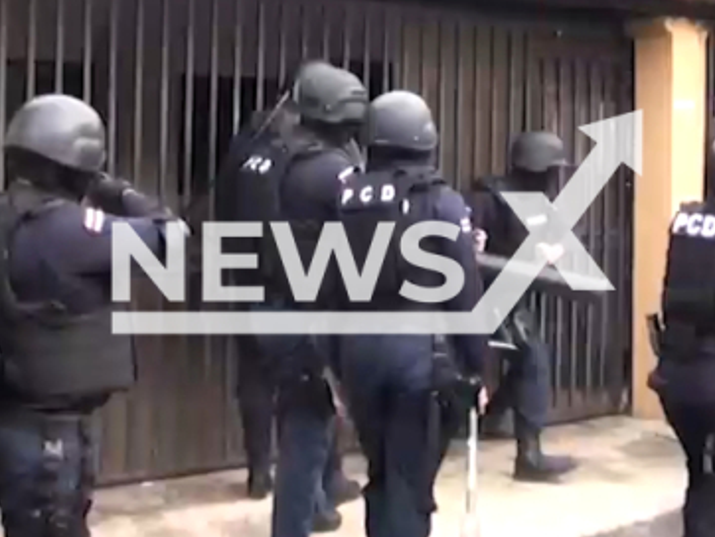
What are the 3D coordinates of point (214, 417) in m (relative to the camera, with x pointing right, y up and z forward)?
(-0.72, -0.75, 7.17)

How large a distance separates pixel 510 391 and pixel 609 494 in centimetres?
72

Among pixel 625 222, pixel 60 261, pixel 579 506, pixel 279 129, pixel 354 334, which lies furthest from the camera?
pixel 625 222

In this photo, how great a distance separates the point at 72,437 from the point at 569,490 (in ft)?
12.4

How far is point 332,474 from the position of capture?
6.48 m

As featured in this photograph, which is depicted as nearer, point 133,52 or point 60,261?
point 60,261

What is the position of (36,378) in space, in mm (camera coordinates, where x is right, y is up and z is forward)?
(-863, -295, 3829)

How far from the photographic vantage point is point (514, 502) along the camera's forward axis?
6.87 metres

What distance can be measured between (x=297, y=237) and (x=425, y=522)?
4.03 ft

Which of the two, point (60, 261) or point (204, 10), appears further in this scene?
point (204, 10)

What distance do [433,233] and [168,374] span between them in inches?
109

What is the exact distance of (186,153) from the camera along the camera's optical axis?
6.91m

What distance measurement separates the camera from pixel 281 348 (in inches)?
211

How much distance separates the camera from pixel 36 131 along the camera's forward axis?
3928 millimetres

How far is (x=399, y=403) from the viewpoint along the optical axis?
4704 millimetres

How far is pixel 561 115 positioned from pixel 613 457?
2089 mm

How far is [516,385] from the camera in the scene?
7202 millimetres

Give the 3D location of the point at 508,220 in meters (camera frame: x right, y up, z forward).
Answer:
(0.79, 0.25, 7.35)

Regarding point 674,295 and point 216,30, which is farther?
point 216,30

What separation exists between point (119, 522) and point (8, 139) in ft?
8.87

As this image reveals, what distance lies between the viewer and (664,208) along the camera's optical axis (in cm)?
861

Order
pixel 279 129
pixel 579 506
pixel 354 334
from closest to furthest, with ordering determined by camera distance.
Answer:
pixel 354 334
pixel 279 129
pixel 579 506

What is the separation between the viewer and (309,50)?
7.31m
